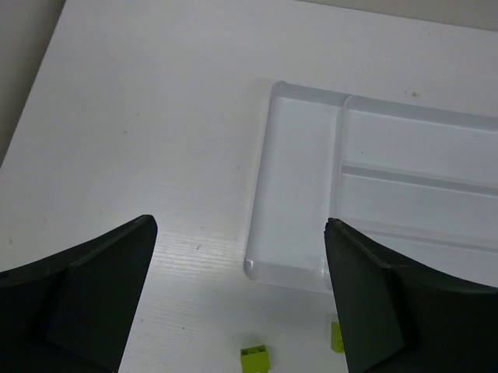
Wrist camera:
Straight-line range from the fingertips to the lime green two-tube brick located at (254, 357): 25 centimetres.
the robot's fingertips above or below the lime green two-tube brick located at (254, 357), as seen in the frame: Above.
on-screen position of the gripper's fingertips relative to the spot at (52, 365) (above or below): Above.
